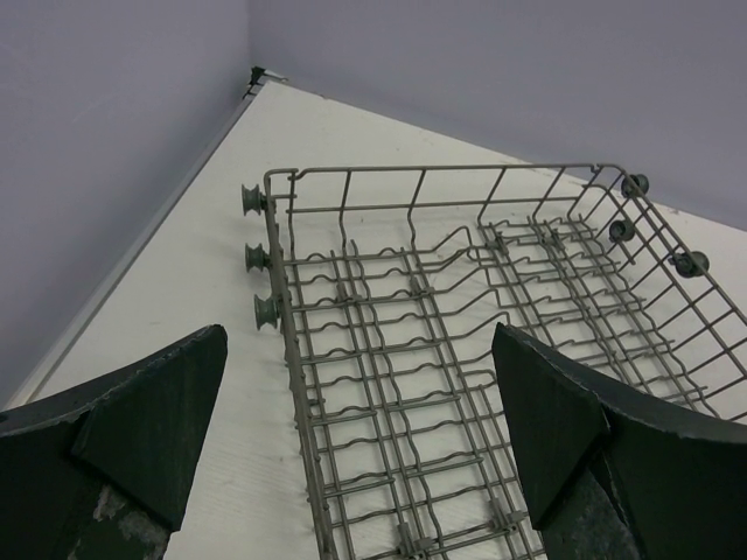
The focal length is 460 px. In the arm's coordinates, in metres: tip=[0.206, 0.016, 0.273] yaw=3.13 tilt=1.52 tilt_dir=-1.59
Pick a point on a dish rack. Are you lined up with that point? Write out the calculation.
Dish rack: at (398, 265)
Going straight down, the gripper lands at: (302, 525)
Error right in the image ≈ 0.080 m
Error up in the image ≈ 0.268 m
Image right, in the arm's axes = (cos(yaw), sin(yaw)) = (cos(3.13), sin(3.13)) = (-1.000, 0.012)
Image up, in the arm's axes = (-sin(yaw), cos(yaw)) = (-0.012, -1.000)
Move = error right × image right + error up × image up = 0.080 × (-1.000, 0.012) + 0.268 × (-0.012, -1.000) = (-0.083, -0.267) m
Goal = tip + move = (0.206, 0.016) + (-0.083, -0.267) = (0.123, -0.251) m
Length of the move = √((-0.083)² + (-0.267)²) = 0.280 m
Lined up (within 0.02 m)? 0.280 ≥ 0.02, so no
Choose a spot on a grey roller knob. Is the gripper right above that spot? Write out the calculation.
Grey roller knob: at (265, 308)
Going straight down, the gripper lands at: (302, 525)
Error right in the image ≈ -0.050 m
Error up in the image ≈ 0.138 m
Image right, in the arm's axes = (cos(yaw), sin(yaw)) = (cos(3.13), sin(3.13)) = (-1.000, 0.012)
Image up, in the arm's axes = (-sin(yaw), cos(yaw)) = (-0.012, -1.000)
Move = error right × image right + error up × image up = -0.050 × (-1.000, 0.012) + 0.138 × (-0.012, -1.000) = (0.048, -0.139) m
Goal = tip + move = (0.206, 0.016) + (0.048, -0.139) = (0.254, -0.123) m
Length of the move = √(0.048² + (-0.139)²) = 0.147 m
Lined up (within 0.02 m)? 0.147 ≥ 0.02, so no
